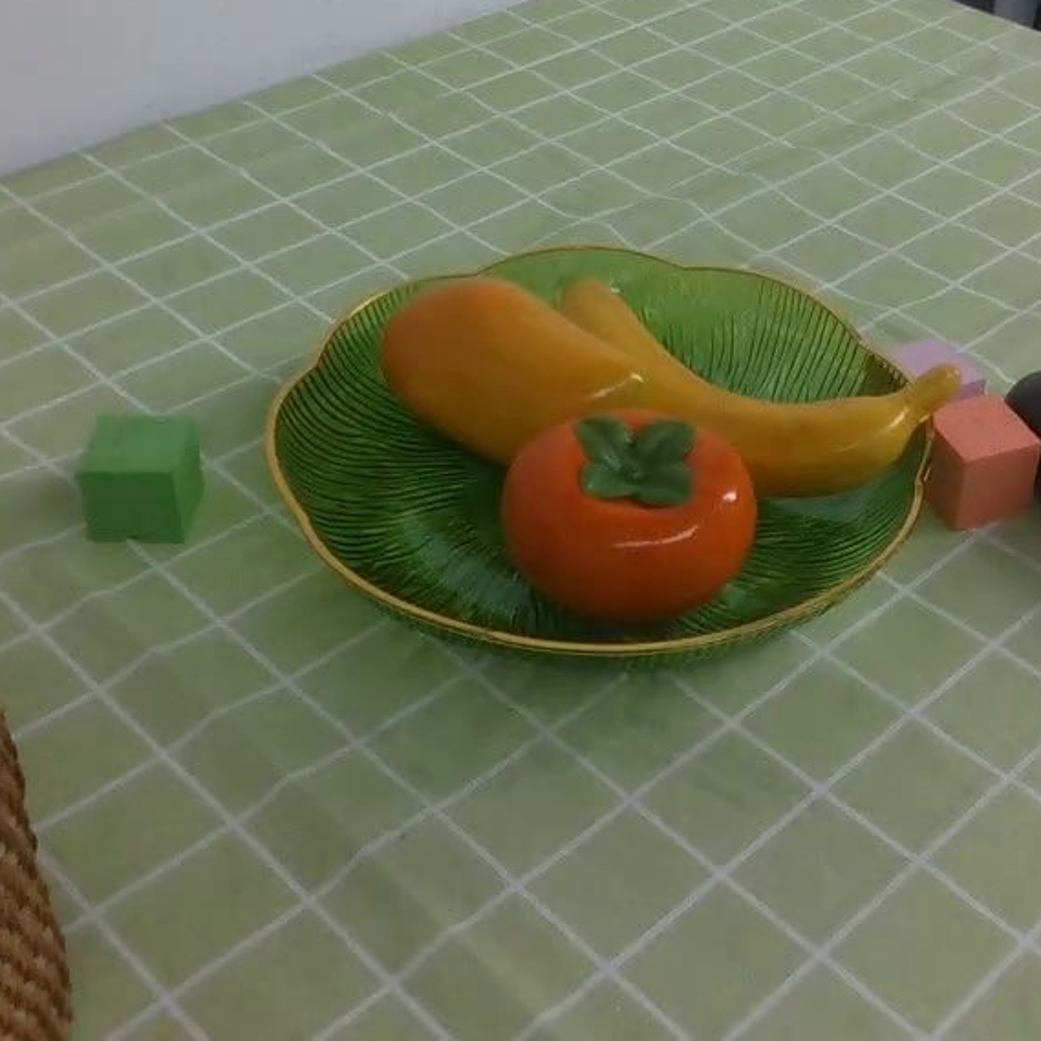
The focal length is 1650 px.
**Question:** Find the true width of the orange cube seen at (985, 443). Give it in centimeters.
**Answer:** The true width of the orange cube seen at (985, 443) is 3.9 centimeters.

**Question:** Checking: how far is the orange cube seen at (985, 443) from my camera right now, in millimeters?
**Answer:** Measured from the camera, the orange cube seen at (985, 443) is 595 millimeters away.

